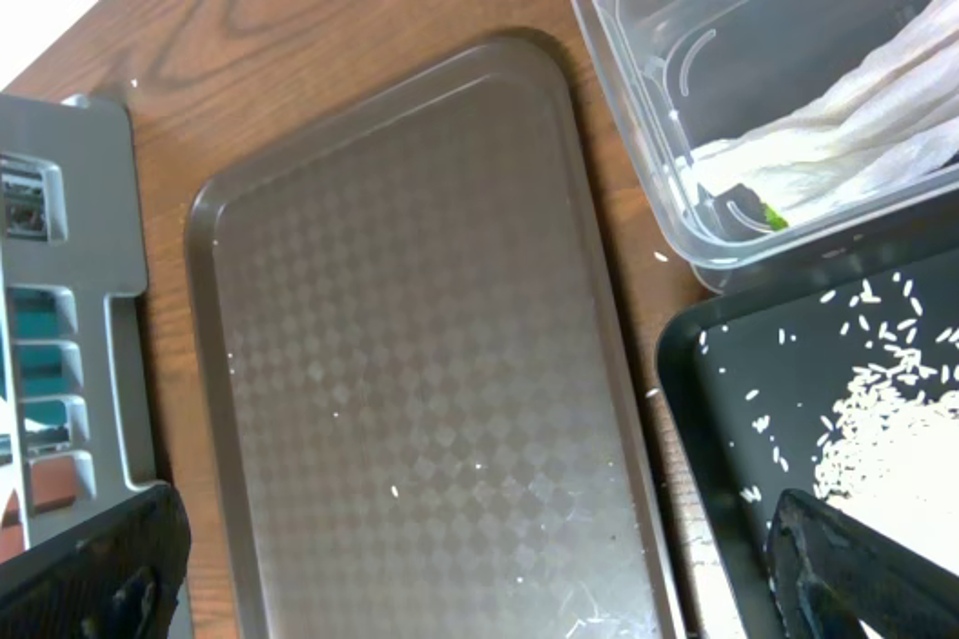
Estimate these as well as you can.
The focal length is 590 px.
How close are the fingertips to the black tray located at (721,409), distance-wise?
About 0.207m.
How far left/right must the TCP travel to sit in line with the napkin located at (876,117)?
Maybe 0.145m to the right.
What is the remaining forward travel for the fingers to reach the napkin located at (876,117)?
0.152m ahead.
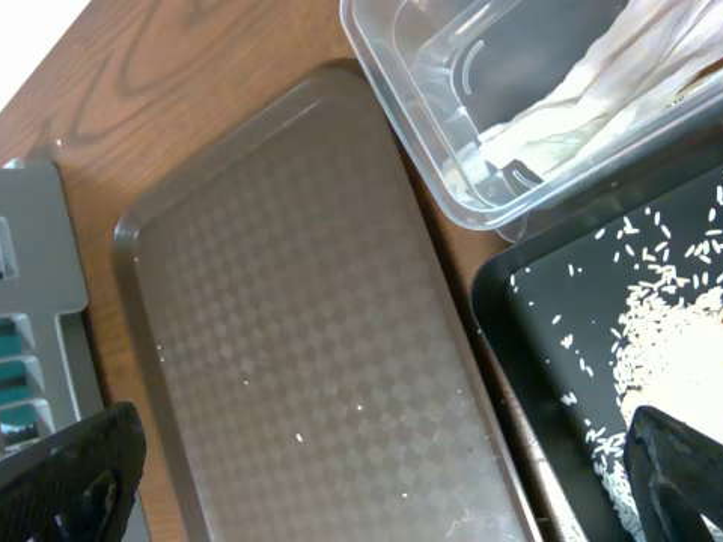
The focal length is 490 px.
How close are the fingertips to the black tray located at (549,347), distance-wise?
About 0.205m.
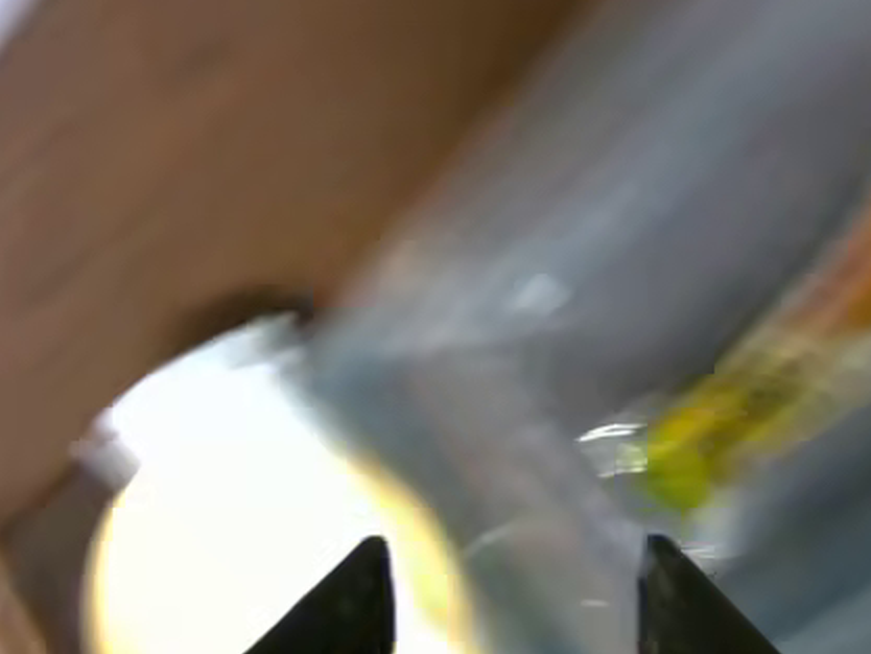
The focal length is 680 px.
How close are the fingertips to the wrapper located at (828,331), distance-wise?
About 0.160m.
